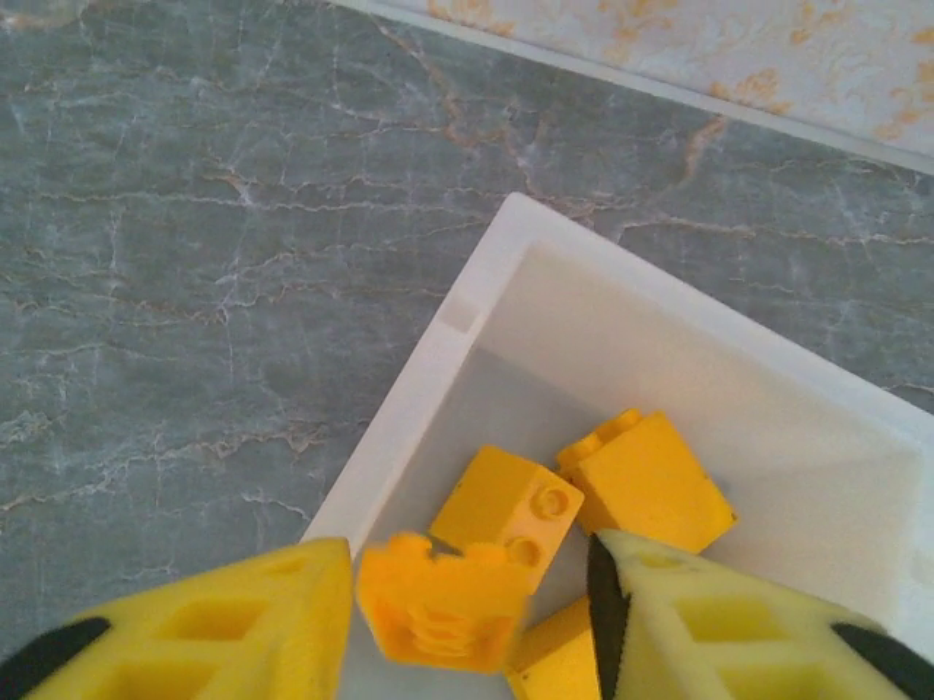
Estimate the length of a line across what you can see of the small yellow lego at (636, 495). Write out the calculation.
Actual size ≈ 3.8 cm
Endpoints: (588, 531), (692, 456)
Apparent size = √((692 − 588)² + (531 − 456)²) = 128 px
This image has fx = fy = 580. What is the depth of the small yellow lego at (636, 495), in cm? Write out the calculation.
Distance = focal length × actual size ÷ apparent size = 580 × 3.8 ÷ 128 = 17.2 cm
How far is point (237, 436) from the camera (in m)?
0.184
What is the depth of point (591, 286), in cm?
13.3
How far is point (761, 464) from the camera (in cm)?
16.4
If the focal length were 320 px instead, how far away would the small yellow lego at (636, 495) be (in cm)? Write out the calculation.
Distance = focal length × actual size ÷ apparent size = 320 × 3.8 ÷ 128 = 9.5 cm
